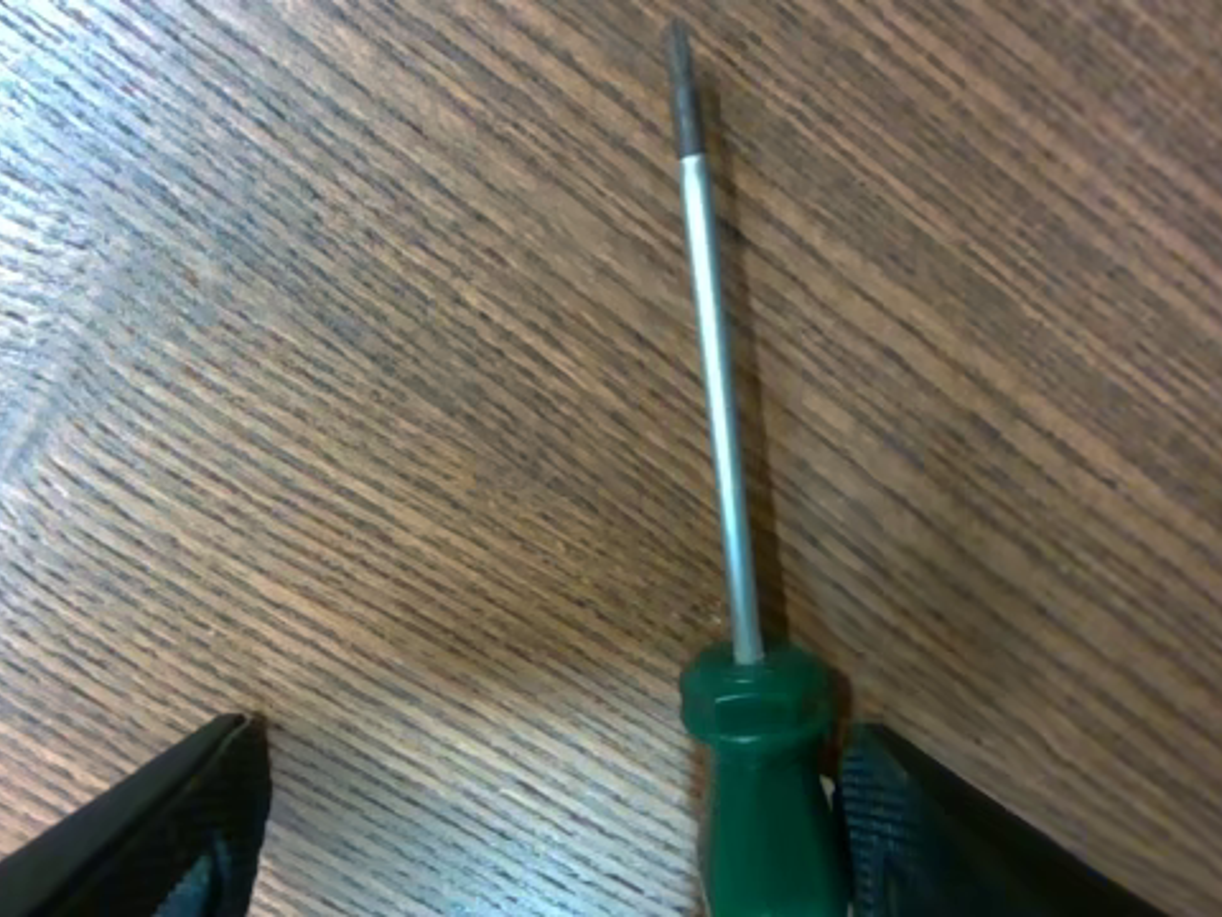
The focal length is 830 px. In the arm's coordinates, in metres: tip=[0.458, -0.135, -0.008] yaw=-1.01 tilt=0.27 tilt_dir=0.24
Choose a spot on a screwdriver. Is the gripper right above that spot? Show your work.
Screwdriver: at (757, 704)
Where the gripper would land: (545, 737)
Gap right in the image ≈ 0.023 m
Gap up in the image ≈ 0.008 m
Image right, in the arm's axes = (cos(yaw), sin(yaw)) = (cos(-1.01), sin(-1.01)) = (0.532, -0.847)
Image up, in the arm's axes = (-sin(yaw), cos(yaw)) = (0.847, 0.532)
Move = gap right * image right + gap up * image up = 0.023 * (0.532, -0.847) + 0.008 * (0.847, 0.532) = (0.019, -0.015) m
Goal = tip + move = (0.458, -0.135) + (0.019, -0.015) = (0.477, -0.150) m
Length of the move = sqrt(0.019^2 + (-0.015)^2) = 0.024 m
Lined up (within 0.02 m)? 0.024 >= 0.02, so no
